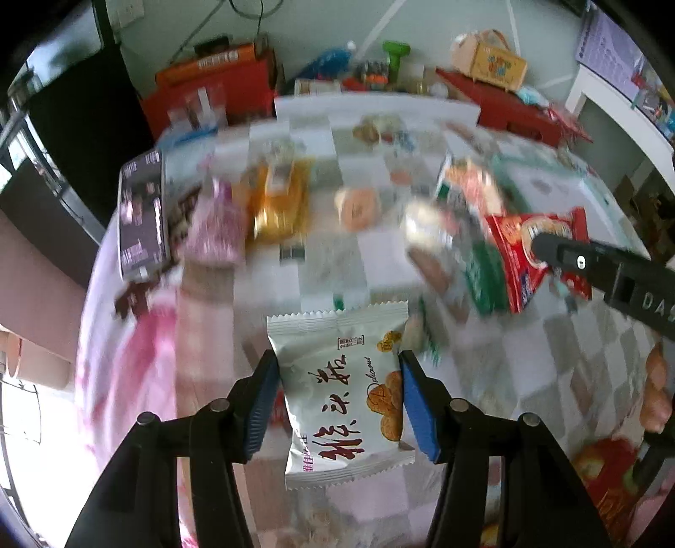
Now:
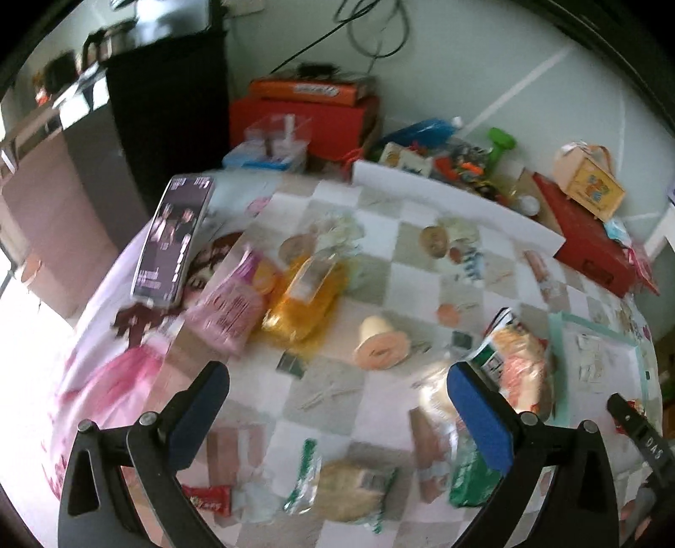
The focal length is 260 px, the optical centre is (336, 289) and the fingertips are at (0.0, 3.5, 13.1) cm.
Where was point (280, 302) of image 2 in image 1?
[262, 203]
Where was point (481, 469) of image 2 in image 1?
[489, 275]
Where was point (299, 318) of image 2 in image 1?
[283, 208]
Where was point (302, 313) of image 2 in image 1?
[284, 202]
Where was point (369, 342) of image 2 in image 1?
[346, 204]
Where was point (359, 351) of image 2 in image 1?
[342, 216]
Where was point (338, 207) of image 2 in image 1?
[276, 136]
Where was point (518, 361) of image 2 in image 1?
[471, 177]
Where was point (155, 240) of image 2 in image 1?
[128, 222]
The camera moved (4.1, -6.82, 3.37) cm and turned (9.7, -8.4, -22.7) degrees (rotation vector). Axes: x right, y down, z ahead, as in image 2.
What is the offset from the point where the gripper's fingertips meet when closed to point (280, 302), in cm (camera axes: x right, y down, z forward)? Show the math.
Same point in image 1: (262, 203)
Lens distortion: too large to triangulate
Depth ≈ 21.1 cm
Right of the camera = (x - centre x) · depth / focal length = (280 - 336) · 21.1 / 260 = -4.5 cm
Down from the camera = (y - centre y) · depth / focal length = (302 - 289) · 21.1 / 260 = 1.1 cm
Offset = (right, down, depth) - fingertips = (-4.5, 1.1, 21.1) - (0.0, 3.5, 13.1) = (-4.5, -2.4, 8.0) cm
Between the fingers? no
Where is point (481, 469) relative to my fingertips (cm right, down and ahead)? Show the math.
Same point in image 1: (489, 275)
Lens distortion: too large to triangulate
Depth ≈ 15.2 cm
Right of the camera ≈ 12.1 cm
Down from the camera ≈ 15.0 cm
Offset = (right, down, depth) - fingertips = (12.1, 15.0, 15.2) - (0.0, 3.5, 13.1) = (12.1, 11.5, 2.1) cm
Between the fingers? no
